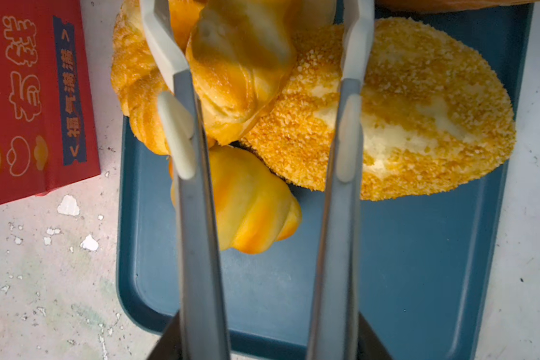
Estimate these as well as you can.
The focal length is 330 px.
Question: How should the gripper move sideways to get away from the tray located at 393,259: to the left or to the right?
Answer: Left.

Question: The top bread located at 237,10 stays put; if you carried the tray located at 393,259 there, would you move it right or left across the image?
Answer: Left.

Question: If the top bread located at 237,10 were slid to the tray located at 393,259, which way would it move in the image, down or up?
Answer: Down.

